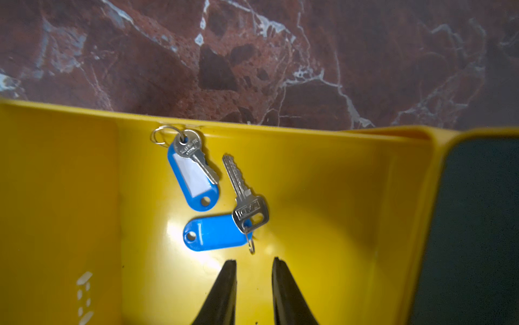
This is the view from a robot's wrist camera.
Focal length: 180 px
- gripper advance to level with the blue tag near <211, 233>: 1.3 in
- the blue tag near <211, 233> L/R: left
